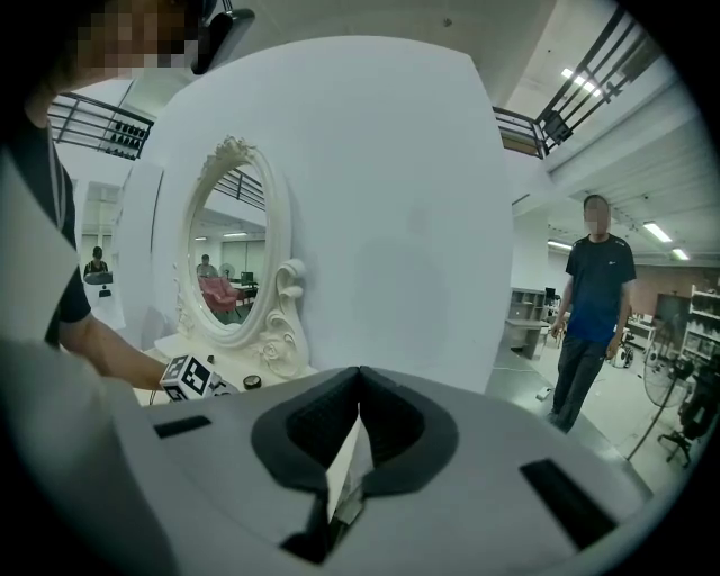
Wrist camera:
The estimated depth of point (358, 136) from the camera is thirty-seven centimetres.
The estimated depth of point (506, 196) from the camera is thirty-one centimetres.
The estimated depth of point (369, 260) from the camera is forty centimetres.
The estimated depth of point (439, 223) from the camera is thirty-six centimetres.
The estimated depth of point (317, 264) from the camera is forty-two centimetres.
